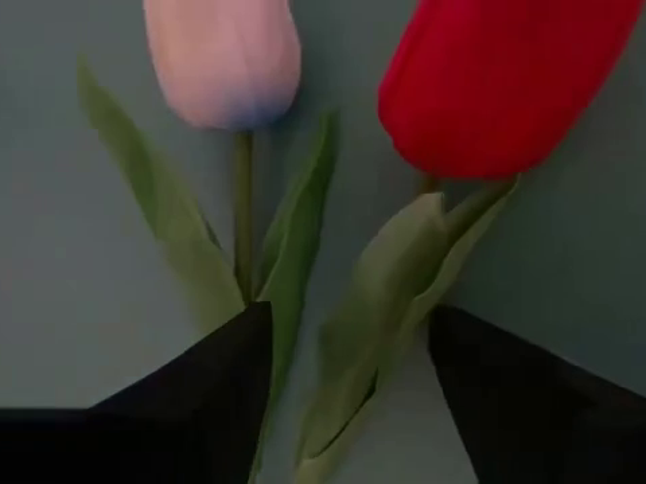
How far back from the white tulip at pixel (x=222, y=54) is pixel (x=81, y=359) along the optical axis? Answer in a sentence. -> My estimate is 0.078 m.
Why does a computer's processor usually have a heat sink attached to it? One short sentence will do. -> It draws heat away from the processor so that it doesn't overheat.
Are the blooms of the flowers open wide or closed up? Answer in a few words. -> Closed up
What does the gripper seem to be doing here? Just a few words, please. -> Reaching for a flower stem
Say the depth of the red tulip at pixel (x=502, y=81). Tell me briefly. -> Somewhere near 0.068 m.
Tell me the distance between the camera and pixel (x=189, y=215). Tell me briefly. -> Close to 0.114 m.
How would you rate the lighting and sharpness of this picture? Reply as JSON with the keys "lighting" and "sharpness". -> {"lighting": "dim", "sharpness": "slightly soft"}
